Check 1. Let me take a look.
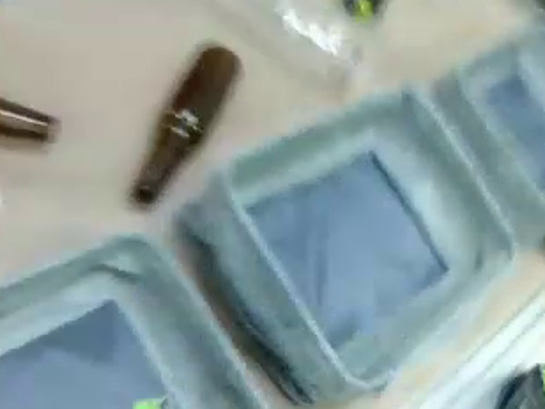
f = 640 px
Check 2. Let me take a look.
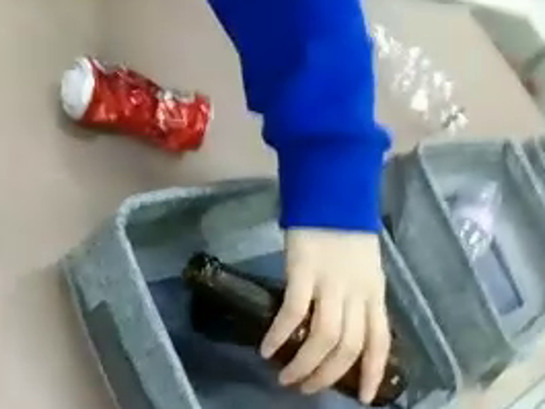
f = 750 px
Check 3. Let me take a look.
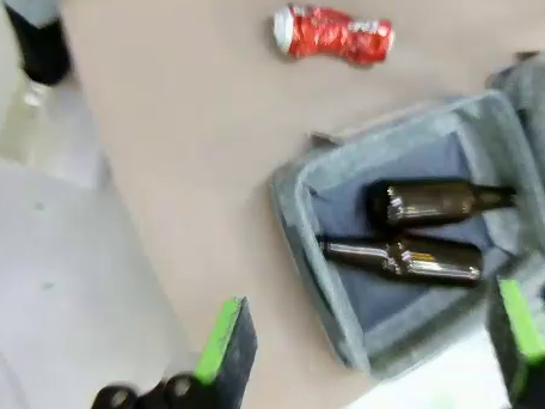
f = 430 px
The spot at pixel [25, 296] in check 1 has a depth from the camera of 48 cm.
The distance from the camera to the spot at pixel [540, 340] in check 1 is 90 cm.
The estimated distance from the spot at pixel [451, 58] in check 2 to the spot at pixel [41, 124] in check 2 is 80 cm.
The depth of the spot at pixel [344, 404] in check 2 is 61 cm.
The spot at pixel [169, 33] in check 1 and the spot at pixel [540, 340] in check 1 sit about 69 cm from each other.
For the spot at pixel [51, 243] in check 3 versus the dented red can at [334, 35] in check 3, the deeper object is the spot at pixel [51, 243] in check 3.
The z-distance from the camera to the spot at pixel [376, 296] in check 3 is 46 cm.
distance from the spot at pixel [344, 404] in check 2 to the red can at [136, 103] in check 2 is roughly 30 cm
